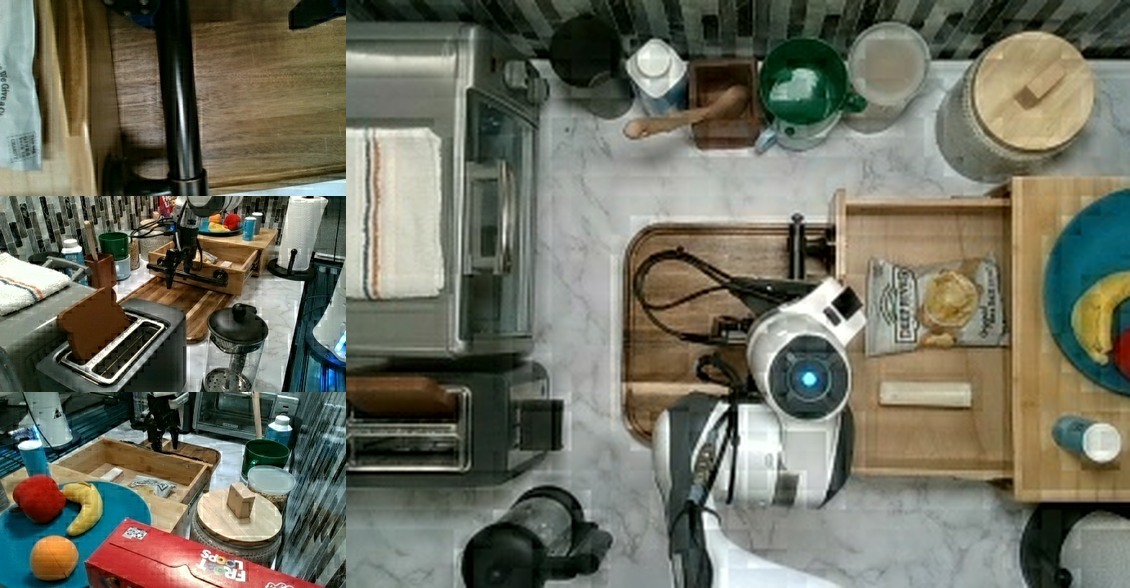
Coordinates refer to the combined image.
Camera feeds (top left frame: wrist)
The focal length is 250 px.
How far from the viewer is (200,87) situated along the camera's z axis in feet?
0.722

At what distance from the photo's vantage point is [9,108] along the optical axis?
206 millimetres

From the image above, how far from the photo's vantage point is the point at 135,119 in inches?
8.64

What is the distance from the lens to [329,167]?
0.237 meters

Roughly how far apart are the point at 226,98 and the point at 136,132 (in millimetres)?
85

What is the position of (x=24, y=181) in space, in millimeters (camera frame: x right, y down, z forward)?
(-130, 74, 216)

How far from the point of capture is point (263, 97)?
22.5 cm

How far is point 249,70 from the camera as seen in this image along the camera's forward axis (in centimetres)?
22.2

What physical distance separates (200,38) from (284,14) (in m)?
0.077

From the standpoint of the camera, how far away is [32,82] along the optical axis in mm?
206

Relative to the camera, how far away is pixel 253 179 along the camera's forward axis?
0.756 feet

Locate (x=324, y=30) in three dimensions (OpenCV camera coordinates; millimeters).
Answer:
(132, -58, 226)

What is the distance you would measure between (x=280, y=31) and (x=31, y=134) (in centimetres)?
23.0

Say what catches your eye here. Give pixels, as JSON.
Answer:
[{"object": "handle", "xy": [179, 101]}]

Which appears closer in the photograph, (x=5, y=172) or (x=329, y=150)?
(x=5, y=172)

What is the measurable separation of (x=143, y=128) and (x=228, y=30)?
0.113 metres

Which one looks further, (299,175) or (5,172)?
(299,175)
